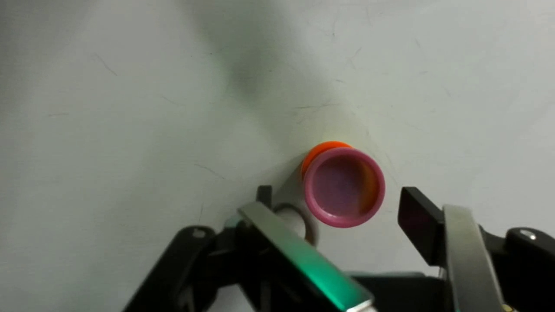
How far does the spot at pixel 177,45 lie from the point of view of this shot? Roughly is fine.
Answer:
0.29 m.
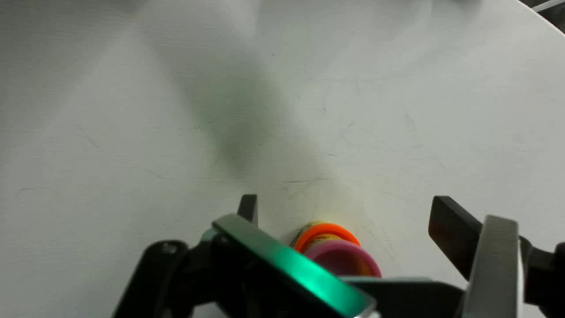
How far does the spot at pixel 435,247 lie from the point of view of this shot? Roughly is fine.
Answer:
0.29 m.
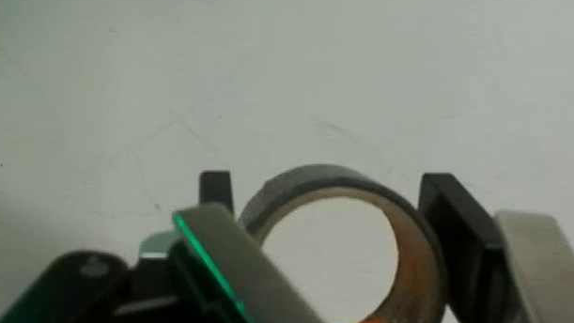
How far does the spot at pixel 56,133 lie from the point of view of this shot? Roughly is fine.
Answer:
0.26 m.
